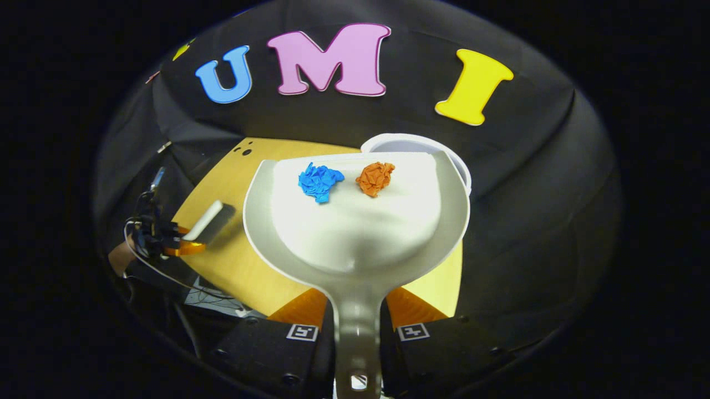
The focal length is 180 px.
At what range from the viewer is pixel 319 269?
0.467 ft

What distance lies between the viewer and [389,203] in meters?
0.170

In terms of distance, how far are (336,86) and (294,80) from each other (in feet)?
0.440

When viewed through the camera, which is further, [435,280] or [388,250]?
[435,280]

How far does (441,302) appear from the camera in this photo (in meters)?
0.308

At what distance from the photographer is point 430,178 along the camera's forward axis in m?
0.176

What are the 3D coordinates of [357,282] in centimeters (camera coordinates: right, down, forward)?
(0.1, 6.8, 12.4)

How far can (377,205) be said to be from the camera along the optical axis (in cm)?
17.1

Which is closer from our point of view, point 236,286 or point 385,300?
point 385,300

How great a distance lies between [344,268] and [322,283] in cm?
3.0

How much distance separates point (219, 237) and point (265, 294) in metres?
0.237

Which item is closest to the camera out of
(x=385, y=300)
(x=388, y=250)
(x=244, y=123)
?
(x=385, y=300)

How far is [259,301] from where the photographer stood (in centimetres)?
29.8

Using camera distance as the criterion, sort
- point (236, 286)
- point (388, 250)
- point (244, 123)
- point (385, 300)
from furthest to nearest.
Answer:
point (244, 123)
point (236, 286)
point (388, 250)
point (385, 300)

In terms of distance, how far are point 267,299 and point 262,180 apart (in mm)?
316

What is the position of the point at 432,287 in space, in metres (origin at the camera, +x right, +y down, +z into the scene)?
(0.175, 0.216, 0.335)

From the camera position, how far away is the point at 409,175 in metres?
0.179

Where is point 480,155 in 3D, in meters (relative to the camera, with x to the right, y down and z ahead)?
(0.466, -0.206, 0.521)

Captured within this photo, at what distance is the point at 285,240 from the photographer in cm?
15.7

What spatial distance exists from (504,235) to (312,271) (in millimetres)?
826

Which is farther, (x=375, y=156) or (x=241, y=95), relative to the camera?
(x=241, y=95)

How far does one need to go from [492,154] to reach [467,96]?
0.289 metres

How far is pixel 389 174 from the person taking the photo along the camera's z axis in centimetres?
17.9
